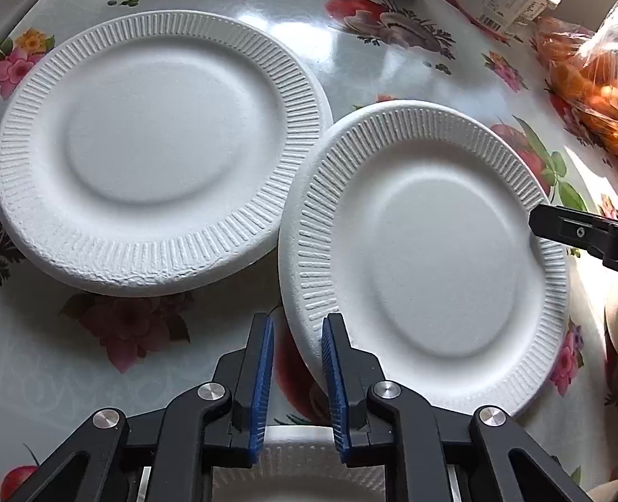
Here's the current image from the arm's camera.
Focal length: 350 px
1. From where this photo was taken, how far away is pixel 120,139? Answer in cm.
14.5 cm or so.
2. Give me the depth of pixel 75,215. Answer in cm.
Approximately 12.4 cm.
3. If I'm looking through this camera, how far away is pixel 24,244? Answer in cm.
10.6 cm, roughly.
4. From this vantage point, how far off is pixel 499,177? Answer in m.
The depth is 0.179 m.
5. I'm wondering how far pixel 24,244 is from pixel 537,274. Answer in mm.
Around 258 mm, point to point.
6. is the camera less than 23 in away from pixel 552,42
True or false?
True.
